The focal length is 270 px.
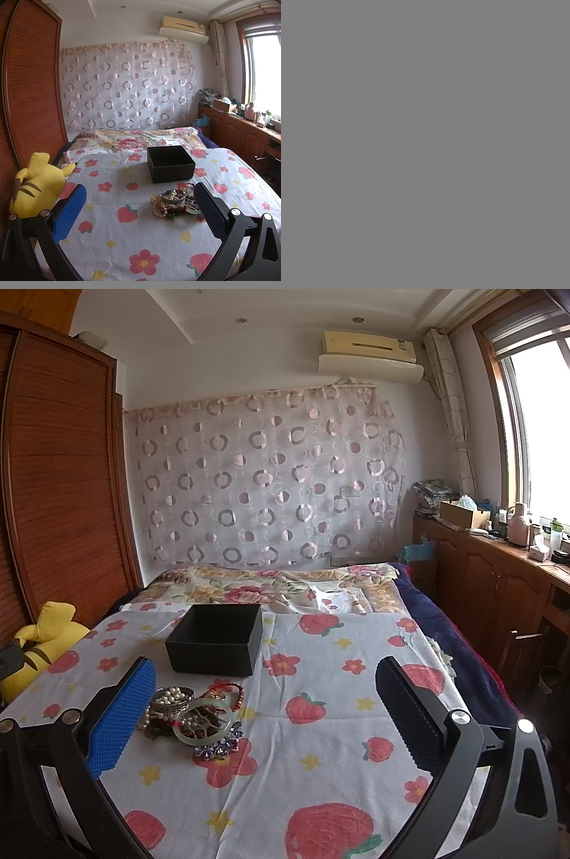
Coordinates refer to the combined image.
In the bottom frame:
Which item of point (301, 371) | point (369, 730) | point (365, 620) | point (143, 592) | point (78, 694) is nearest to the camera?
point (369, 730)

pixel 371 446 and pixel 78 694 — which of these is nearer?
pixel 78 694

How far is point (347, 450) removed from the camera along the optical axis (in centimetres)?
196.3

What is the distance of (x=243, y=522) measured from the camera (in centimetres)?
217.5

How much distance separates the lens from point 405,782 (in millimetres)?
184

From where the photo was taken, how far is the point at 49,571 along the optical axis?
0.73m

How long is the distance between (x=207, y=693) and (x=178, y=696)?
44 millimetres

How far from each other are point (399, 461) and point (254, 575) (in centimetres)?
153.3

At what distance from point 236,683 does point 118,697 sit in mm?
292

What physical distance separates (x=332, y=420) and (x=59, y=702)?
2275 millimetres

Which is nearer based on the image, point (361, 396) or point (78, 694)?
point (78, 694)

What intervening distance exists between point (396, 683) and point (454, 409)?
91.19 inches

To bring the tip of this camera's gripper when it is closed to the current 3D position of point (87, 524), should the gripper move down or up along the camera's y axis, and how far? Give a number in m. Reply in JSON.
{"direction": "up", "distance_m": 0.279}

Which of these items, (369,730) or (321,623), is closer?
(369,730)

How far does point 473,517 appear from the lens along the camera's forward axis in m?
1.38

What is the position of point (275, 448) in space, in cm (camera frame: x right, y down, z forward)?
(-5.9, -99.6, 197.8)

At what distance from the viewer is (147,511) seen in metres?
2.13

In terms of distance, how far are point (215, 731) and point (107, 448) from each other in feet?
4.70

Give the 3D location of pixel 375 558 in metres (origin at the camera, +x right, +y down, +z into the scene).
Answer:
(0.772, -0.133, 2.222)

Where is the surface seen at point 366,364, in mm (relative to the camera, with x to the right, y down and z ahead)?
(668, -1629, 1565)

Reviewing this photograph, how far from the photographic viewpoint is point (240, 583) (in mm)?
1449

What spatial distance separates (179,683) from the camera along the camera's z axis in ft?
1.13

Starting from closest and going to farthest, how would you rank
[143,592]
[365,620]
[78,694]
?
[78,694], [365,620], [143,592]

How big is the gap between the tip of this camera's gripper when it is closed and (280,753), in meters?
0.18

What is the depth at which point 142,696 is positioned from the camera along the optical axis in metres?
0.09

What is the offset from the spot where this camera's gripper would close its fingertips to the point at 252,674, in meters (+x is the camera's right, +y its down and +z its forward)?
(-0.036, 0.099, 0.231)

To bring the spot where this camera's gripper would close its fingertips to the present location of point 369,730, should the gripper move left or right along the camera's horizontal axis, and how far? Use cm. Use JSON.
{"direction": "right", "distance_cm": 10.6}
